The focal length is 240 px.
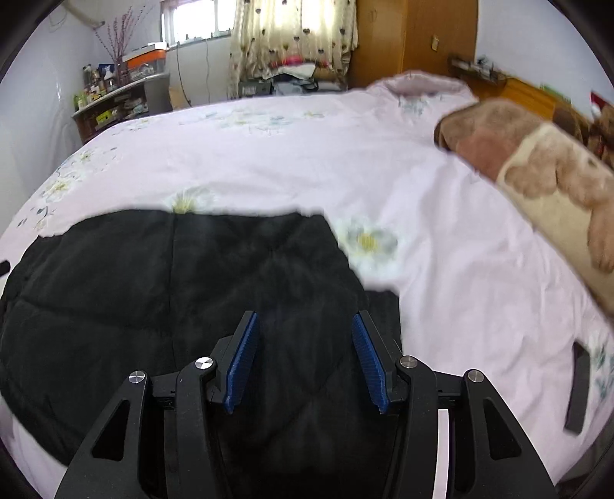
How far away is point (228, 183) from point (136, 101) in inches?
62.47

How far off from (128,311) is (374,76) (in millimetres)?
1586

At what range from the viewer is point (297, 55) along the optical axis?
4.083ft

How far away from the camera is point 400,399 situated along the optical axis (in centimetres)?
6.1

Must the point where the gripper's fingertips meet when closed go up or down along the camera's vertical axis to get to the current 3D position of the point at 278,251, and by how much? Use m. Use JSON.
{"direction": "up", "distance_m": 0.039}

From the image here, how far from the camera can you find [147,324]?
0.411 feet

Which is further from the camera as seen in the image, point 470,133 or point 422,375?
point 470,133

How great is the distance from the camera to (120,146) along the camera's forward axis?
53.5 centimetres

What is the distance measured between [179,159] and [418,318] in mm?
513

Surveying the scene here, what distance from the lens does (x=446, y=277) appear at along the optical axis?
0.237m

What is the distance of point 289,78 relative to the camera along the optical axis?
3.972ft

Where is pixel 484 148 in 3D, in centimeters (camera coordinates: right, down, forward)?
(42.4, -25.3, 39.6)

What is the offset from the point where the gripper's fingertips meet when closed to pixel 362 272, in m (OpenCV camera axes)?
(0.059, -0.018, 0.113)

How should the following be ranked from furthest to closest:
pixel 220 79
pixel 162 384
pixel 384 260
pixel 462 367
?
pixel 220 79
pixel 384 260
pixel 462 367
pixel 162 384

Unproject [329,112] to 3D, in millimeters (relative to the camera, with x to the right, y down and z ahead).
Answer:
(80, -471, 673)

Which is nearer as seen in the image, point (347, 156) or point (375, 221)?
point (375, 221)

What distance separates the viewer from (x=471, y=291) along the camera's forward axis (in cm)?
22.3

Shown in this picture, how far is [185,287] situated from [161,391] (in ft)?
0.296

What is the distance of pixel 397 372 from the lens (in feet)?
0.239

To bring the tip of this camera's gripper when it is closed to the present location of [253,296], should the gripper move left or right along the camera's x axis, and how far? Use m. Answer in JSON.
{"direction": "left", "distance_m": 0.034}

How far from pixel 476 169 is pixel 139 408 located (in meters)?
0.633

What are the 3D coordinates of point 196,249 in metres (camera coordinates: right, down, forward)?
(-0.080, -0.004, 0.160)

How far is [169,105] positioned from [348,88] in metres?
1.351

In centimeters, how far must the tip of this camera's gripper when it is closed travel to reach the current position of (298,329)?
0.7

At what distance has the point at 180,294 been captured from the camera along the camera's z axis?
5.48 inches

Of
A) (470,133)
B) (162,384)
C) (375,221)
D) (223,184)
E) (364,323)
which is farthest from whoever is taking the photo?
(470,133)

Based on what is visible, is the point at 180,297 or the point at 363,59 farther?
the point at 363,59
